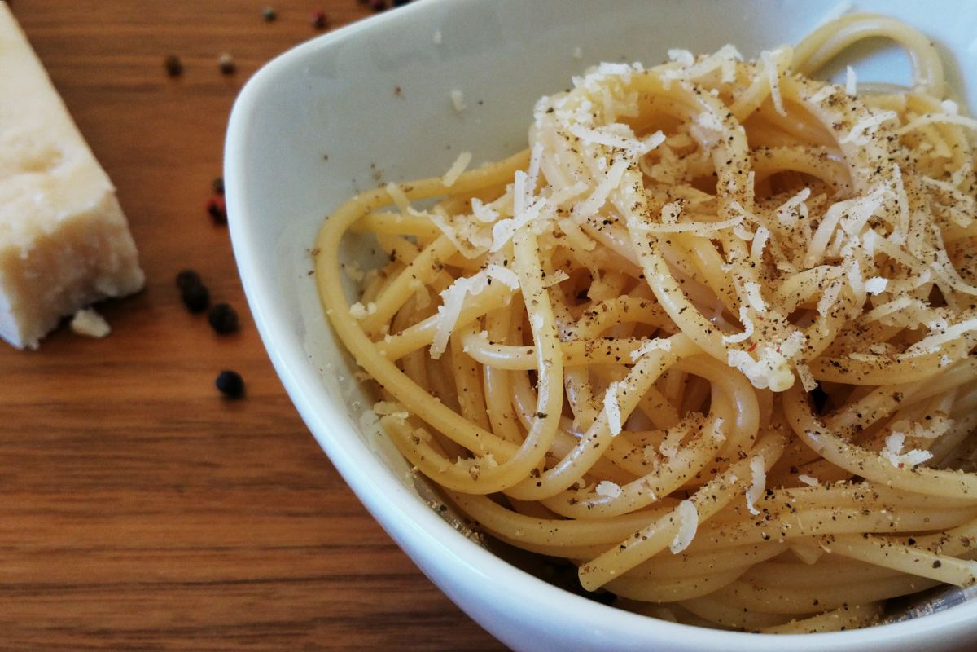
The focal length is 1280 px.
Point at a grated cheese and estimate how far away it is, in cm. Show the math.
Position in the image: (459, 298)
Endpoints: (430, 354), (499, 265)
Apparent size = sqrt((499 - 430)**2 + (354 - 265)**2) = 113 px
Real size ~ 1.8 cm
Distance = focal length * real size / apparent size = 1280 * 1.8 / 113 = 20.4 cm
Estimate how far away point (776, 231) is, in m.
0.212
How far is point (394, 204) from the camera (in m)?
0.236
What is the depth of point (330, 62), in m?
0.226
